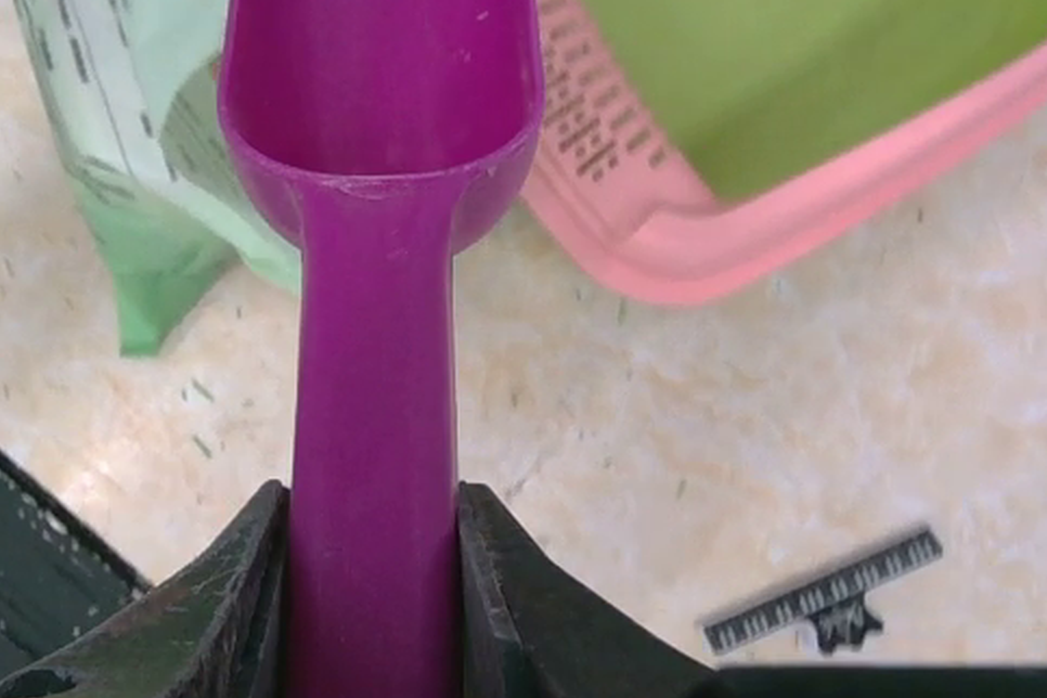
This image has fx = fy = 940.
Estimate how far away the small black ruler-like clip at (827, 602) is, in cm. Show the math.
Real span ≈ 4.1 cm
Opposite edges: (816, 576), (848, 647)
Apparent span = √((848 − 816)² + (647 − 576)²) = 78 px
Distance = focal length × real span ÷ apparent span = 940 × 4.1 ÷ 78 = 49.4 cm
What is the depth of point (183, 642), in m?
0.08
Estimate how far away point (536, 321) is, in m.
0.52
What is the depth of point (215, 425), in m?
0.50
